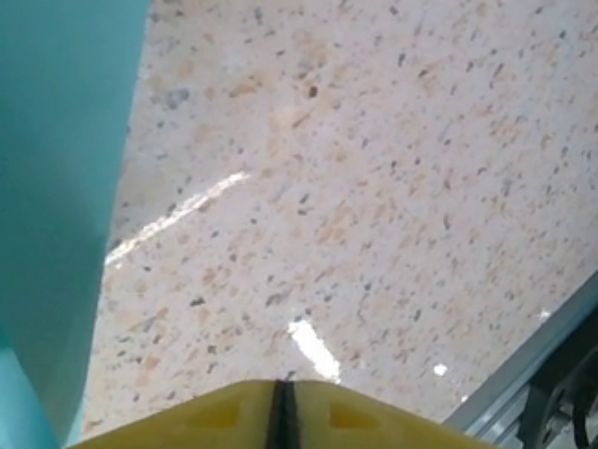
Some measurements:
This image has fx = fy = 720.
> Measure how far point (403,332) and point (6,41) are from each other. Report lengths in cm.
Best guess: 14.2 cm.
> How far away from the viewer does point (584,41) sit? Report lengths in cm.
18.0 cm.
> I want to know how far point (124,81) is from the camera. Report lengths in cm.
Estimated at 8.9 cm.
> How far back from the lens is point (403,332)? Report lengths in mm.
That's 195 mm.
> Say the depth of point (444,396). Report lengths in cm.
Roughly 24.8 cm.
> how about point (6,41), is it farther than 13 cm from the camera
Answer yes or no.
no
